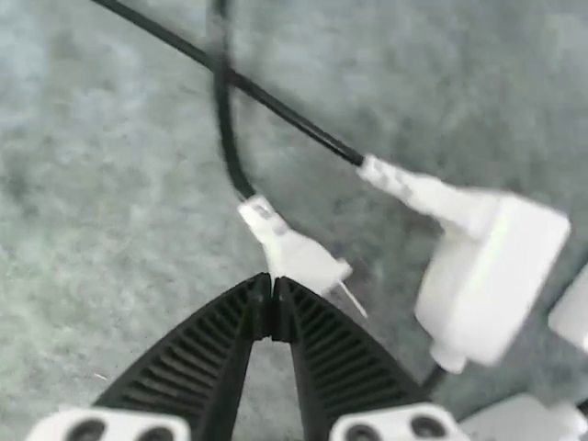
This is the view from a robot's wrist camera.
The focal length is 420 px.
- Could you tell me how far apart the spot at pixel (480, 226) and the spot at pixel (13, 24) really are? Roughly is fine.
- 151 mm
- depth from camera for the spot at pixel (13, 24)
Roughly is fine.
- 127 mm
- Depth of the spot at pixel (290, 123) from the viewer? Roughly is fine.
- 135 mm
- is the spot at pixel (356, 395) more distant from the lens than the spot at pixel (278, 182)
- no
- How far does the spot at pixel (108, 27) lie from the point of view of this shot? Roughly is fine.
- 128 mm
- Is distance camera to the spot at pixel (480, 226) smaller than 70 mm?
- no
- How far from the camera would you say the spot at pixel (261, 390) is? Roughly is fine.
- 154 mm
